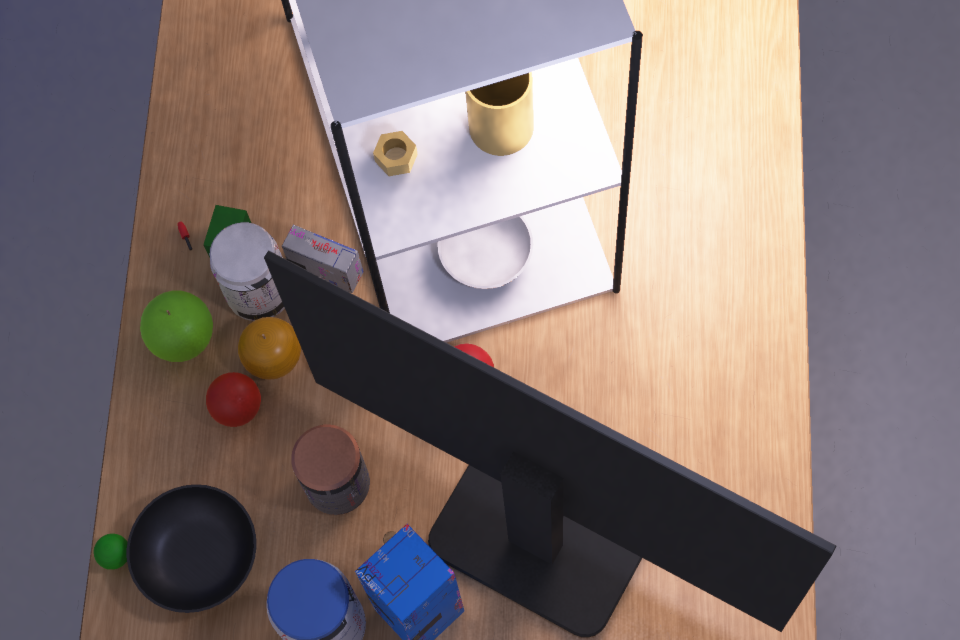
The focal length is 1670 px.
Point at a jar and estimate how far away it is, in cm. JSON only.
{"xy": [314, 603], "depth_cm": 169.7}
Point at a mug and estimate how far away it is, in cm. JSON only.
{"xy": [505, 121], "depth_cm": 163.9}
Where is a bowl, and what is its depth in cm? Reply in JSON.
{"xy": [191, 548], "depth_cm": 186.8}
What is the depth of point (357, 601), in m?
1.762
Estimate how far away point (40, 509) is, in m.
2.743
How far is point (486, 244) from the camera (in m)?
1.977
